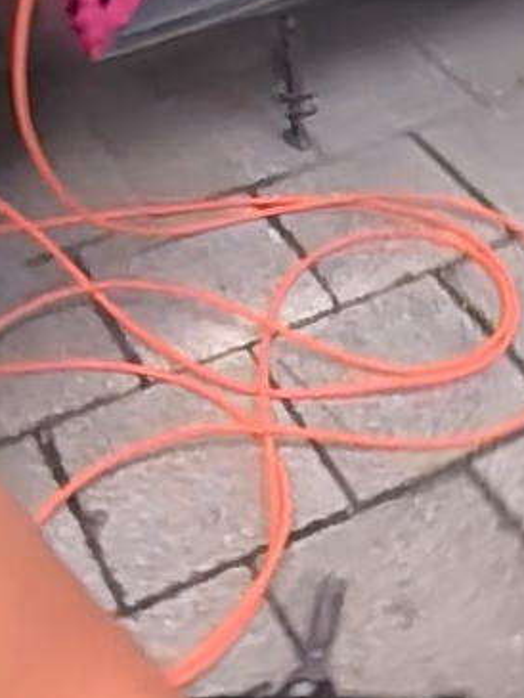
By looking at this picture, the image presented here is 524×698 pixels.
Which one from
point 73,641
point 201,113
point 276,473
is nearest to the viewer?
point 73,641

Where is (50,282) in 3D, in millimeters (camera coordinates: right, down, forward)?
(-253, -81, 1371)

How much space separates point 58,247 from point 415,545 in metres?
0.57

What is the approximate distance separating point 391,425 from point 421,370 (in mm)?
80

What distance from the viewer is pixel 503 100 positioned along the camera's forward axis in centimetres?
152.8

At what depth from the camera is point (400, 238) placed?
1.39 meters

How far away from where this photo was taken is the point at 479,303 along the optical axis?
52.21 inches

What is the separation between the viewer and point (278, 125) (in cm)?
153.1

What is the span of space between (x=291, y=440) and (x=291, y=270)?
0.834ft

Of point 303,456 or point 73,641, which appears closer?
point 73,641

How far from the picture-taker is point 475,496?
1.14 metres

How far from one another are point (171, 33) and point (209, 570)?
2.007 ft

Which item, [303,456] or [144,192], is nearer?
[303,456]

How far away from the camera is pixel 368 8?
1844 mm

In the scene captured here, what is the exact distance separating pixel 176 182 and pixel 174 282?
16.5cm

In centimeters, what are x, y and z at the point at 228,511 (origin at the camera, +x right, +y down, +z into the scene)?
(-3.3, 15.9, 114.9)

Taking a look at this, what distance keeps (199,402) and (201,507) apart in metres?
0.13

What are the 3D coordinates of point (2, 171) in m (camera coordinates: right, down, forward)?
(-0.315, -0.217, 1.378)

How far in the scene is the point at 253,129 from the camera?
1523 millimetres

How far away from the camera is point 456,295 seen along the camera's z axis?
4.369 feet

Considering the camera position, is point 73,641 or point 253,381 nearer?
point 73,641

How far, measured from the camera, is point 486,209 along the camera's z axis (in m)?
1.41

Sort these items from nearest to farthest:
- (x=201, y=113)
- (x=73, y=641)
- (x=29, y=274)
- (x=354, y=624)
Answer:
(x=73, y=641) < (x=354, y=624) < (x=29, y=274) < (x=201, y=113)
